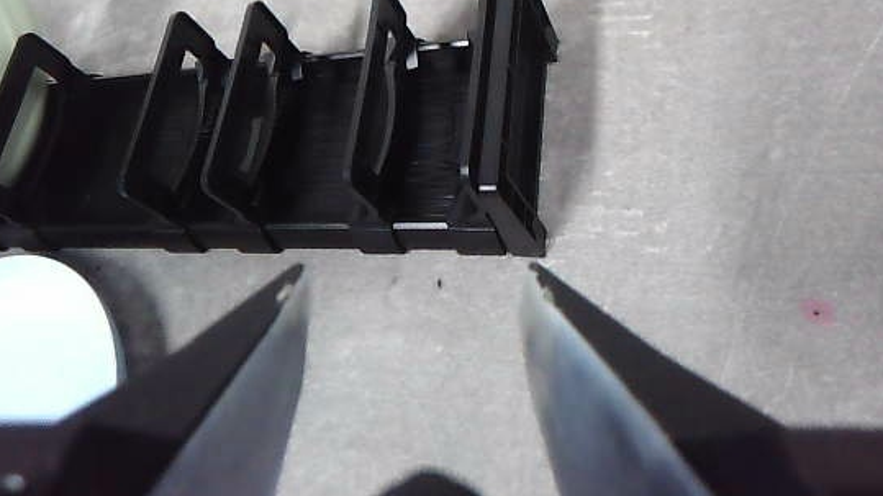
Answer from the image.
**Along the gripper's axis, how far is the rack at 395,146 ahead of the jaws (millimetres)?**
235mm

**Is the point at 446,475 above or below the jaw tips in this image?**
below

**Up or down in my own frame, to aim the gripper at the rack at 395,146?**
down

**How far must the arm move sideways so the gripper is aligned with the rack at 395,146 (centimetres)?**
1.1cm to the left

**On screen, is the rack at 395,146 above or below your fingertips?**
above

